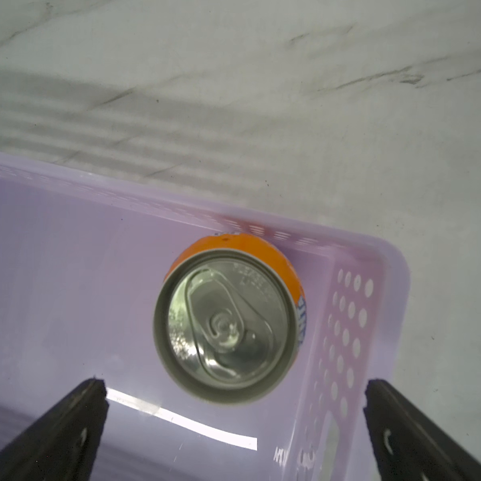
Is the target, the basket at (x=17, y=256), left or right of where the fingers are? Return JSON.
Answer:
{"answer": "left"}
Determine whether the gripper is lined up with the slim can to a tolerance of 5 cm. Return JSON.
Answer:
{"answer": true}
